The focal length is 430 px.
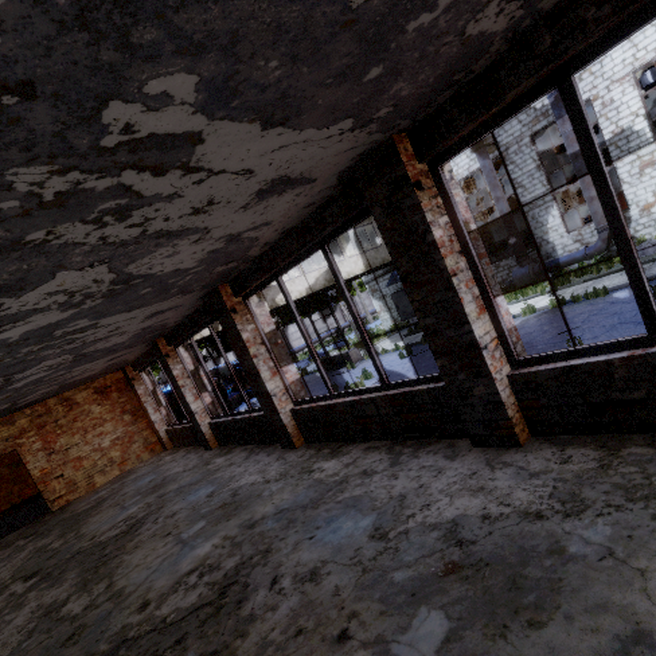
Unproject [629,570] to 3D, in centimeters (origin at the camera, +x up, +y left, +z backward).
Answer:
(-136, -169, -222)

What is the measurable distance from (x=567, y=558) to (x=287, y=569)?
2.46 m

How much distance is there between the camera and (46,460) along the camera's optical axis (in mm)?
13529

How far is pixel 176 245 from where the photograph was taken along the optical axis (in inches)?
172

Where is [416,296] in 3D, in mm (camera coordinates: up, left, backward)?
(308, -922, -4433)

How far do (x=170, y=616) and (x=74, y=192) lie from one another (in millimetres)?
3799

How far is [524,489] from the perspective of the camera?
3.38 meters

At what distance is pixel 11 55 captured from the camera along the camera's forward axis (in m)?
1.56

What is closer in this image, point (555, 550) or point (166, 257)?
point (555, 550)

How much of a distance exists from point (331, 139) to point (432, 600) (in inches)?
134

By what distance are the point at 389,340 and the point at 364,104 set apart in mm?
24436

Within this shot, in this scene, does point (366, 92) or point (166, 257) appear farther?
point (166, 257)

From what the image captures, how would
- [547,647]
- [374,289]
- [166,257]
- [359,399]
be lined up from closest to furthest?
[547,647], [166,257], [359,399], [374,289]

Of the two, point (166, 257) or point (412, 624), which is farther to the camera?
point (166, 257)

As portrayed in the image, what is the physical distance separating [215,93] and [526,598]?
3.23 metres

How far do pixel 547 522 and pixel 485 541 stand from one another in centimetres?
46

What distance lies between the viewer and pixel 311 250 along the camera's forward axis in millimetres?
5922

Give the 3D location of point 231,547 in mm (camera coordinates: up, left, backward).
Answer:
(-2566, 1103, -4870)

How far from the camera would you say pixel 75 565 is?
6.91m

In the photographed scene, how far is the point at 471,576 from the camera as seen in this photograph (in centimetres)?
272

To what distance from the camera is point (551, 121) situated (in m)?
20.4

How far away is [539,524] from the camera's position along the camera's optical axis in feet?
9.51

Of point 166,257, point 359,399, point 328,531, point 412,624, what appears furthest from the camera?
point 359,399
